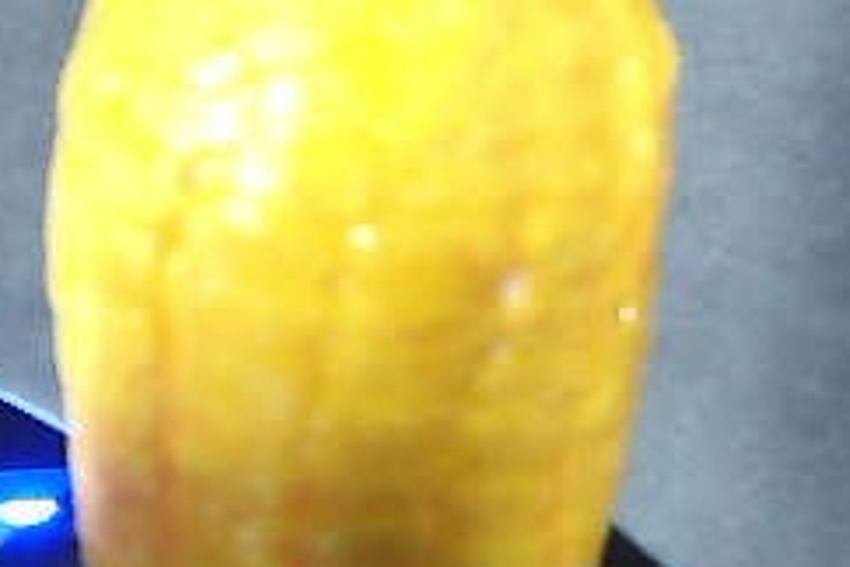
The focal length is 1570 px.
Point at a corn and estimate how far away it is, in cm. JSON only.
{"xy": [365, 369], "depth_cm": 9.4}
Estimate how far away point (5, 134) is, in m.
0.319
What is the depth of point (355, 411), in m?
0.095
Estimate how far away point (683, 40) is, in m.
0.292
